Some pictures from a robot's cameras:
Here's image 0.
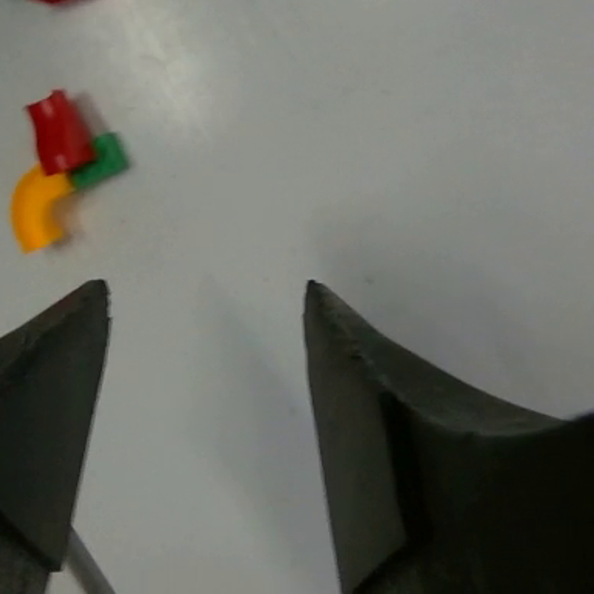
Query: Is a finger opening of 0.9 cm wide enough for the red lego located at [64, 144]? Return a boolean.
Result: false
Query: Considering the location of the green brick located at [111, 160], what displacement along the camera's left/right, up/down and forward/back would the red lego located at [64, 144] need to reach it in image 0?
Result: 1.7 cm right; 0.5 cm down; 1.2 cm forward
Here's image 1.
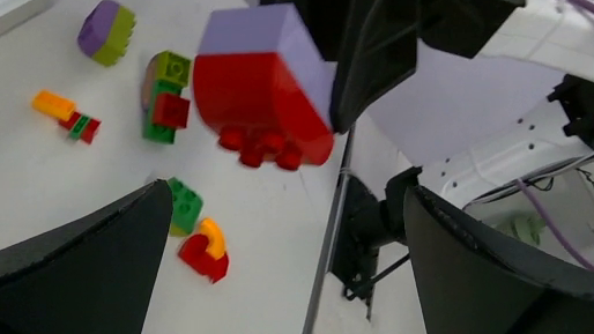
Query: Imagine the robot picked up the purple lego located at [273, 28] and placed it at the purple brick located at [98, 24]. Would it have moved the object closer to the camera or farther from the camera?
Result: farther
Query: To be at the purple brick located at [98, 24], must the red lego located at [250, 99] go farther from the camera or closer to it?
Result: farther
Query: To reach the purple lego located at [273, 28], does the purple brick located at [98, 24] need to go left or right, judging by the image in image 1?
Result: right
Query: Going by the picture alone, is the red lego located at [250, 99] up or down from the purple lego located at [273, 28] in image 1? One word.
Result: down
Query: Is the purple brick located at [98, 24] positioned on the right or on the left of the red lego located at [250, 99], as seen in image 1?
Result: left
